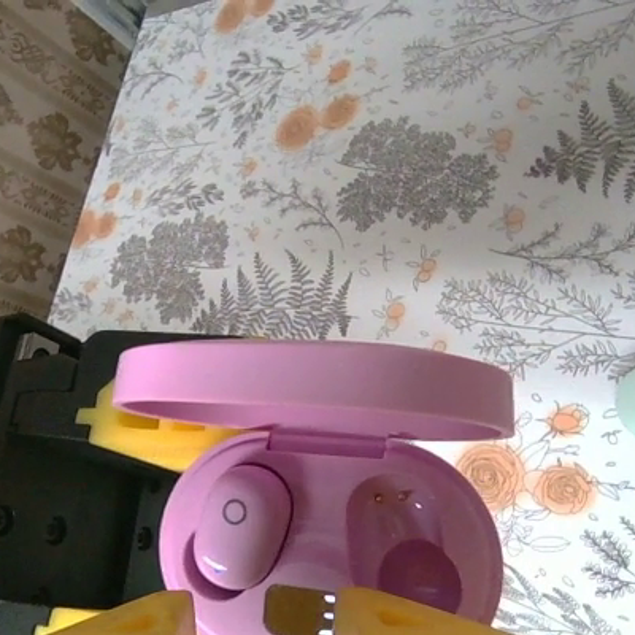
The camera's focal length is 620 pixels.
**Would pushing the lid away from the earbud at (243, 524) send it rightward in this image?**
Yes.

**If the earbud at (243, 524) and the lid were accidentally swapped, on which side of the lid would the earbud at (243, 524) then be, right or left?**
Right.

